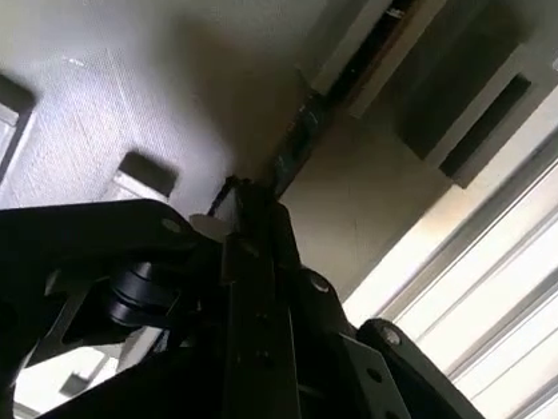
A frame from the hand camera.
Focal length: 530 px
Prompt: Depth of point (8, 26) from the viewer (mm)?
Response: 139

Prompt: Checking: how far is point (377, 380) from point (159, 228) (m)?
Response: 0.052

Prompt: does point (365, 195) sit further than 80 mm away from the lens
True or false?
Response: true

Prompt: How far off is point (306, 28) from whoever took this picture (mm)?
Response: 146

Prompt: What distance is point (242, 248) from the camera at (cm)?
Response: 11.2

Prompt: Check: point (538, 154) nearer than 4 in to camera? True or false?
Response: false

